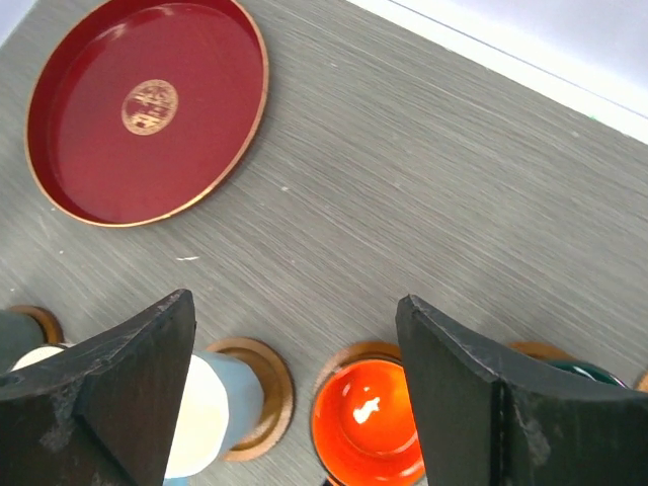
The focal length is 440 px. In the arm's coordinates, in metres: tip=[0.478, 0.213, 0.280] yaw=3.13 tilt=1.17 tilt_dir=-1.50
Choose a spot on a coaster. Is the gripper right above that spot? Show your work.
Coaster: at (270, 391)
Going straight down, the gripper lands at: (357, 346)
Offset right in the image ≈ -0.079 m
Offset up in the image ≈ -0.038 m
Image right, in the arm's axes = (cos(yaw), sin(yaw)) = (cos(3.13), sin(3.13)) = (-1.000, 0.012)
Image up, in the arm's axes = (-sin(yaw), cos(yaw)) = (-0.012, -1.000)
Move = offset right × image right + offset up × image up = -0.079 × (-1.000, 0.012) + (-0.038) × (-0.012, -1.000) = (0.079, 0.037) m
Goal = tip + move = (0.478, 0.213) + (0.079, 0.037) = (0.557, 0.250) m
Length of the move = √(0.079² + 0.037²) = 0.087 m
Lined up (within 0.02 m)? 0.087 ≥ 0.02, so no
